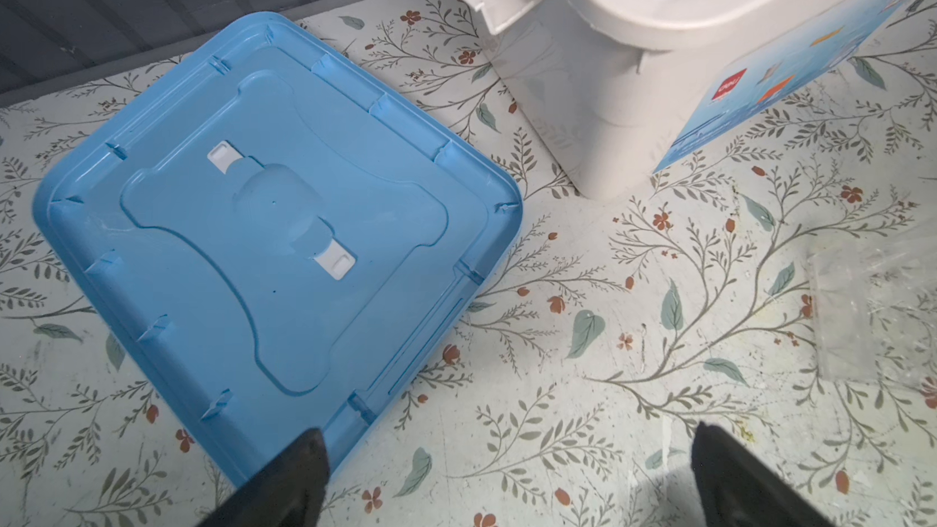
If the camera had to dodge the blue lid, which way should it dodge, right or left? right
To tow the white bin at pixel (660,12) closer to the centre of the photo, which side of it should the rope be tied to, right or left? left
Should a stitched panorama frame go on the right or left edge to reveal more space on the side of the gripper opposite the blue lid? right
